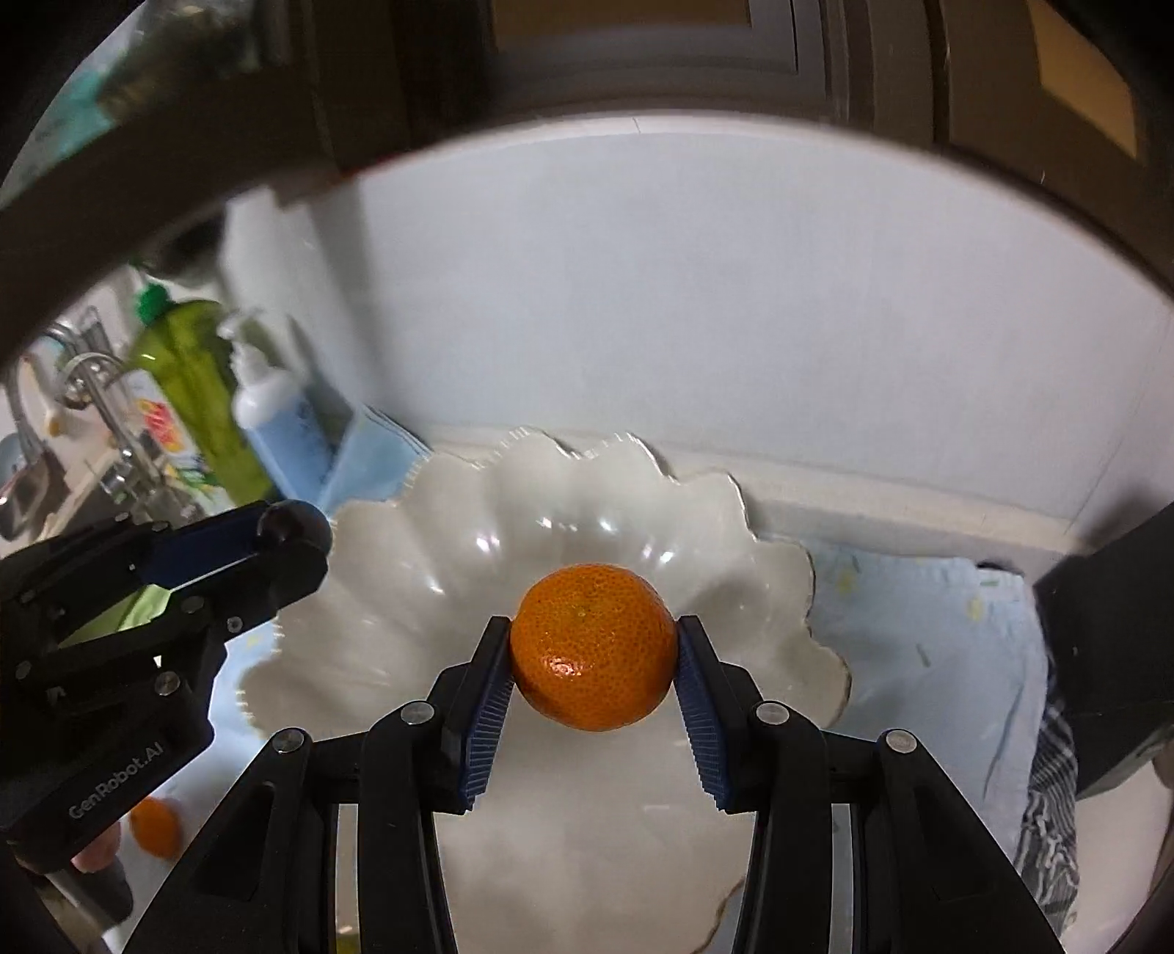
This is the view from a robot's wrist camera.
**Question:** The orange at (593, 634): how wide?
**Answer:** I'd put it at 4.1 cm.

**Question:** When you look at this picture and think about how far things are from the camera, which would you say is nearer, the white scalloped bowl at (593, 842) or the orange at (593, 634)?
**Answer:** The orange, by the look of it.

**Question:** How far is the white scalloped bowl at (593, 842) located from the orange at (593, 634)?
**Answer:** My estimate is 13.5 cm.

